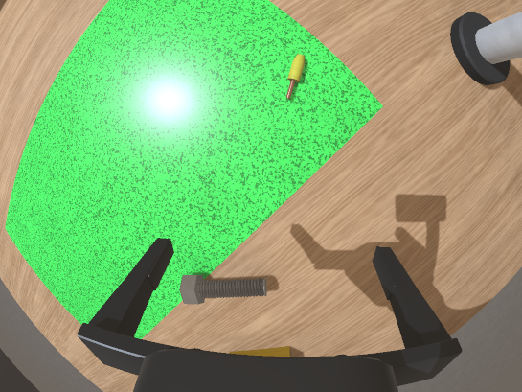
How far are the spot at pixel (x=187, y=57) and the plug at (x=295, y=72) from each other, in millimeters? The distance is about 108mm.
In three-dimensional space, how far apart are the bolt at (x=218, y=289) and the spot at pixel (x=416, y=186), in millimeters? Just about 231mm.
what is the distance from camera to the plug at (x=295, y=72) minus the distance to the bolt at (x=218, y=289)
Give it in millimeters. Approximately -40mm.
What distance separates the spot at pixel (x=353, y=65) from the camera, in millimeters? About 204mm from the camera.
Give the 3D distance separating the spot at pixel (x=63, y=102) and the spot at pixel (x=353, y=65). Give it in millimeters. That's roughly 338mm.
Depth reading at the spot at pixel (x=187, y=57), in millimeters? Close to 214mm.
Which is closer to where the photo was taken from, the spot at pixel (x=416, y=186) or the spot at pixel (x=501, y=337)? The spot at pixel (x=416, y=186) sits closer.
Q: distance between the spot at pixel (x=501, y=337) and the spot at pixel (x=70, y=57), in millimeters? It's about 2439mm.
